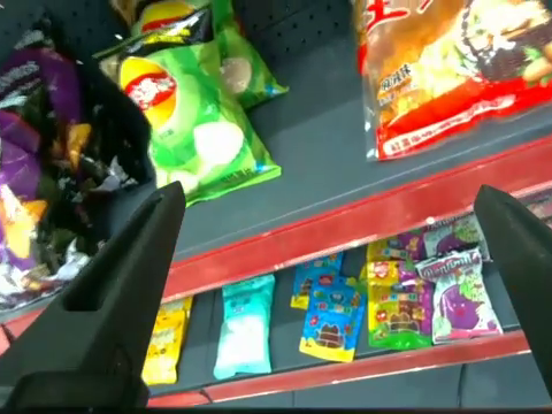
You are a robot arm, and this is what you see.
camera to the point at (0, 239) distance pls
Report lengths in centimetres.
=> Depth: 45.4cm.
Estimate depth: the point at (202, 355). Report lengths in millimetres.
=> It's 853mm away.
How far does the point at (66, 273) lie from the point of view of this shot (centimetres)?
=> The depth is 44.5cm.
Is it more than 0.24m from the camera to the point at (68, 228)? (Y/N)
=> Y
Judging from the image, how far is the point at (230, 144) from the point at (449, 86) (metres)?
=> I get 0.214m.
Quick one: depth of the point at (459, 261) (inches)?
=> Estimated at 24.3in.
